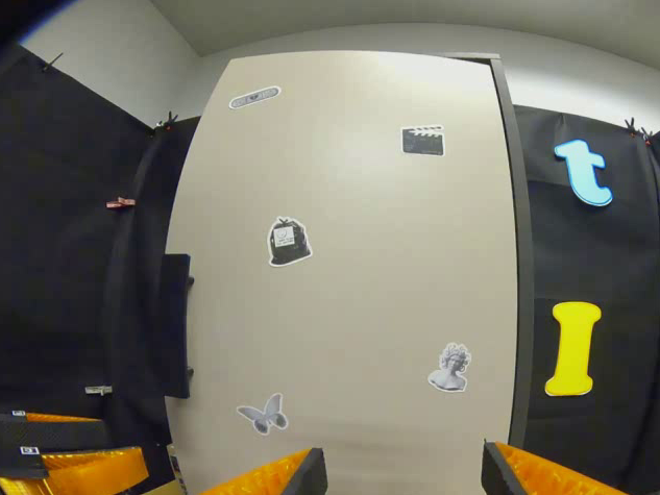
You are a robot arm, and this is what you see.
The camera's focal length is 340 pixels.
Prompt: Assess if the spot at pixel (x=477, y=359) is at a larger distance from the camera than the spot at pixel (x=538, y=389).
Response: No

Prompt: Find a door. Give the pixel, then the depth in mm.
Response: (x=352, y=312), 303 millimeters

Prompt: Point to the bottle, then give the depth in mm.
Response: This image doesn't seem to have a bottle in it.

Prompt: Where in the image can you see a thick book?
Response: The camera can't see the thick book from here.

